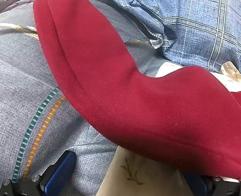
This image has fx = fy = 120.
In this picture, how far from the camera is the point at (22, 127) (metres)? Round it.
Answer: Looks like 0.08 metres.
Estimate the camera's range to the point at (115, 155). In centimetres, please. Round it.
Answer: It's roughly 10 centimetres from the lens.
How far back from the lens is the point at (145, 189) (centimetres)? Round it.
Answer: 8 centimetres.
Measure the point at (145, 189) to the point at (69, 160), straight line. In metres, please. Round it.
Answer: Straight line: 0.07 metres.
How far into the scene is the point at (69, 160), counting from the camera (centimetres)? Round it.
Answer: I'd estimate 9 centimetres.
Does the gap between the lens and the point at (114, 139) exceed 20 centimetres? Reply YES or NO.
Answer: NO
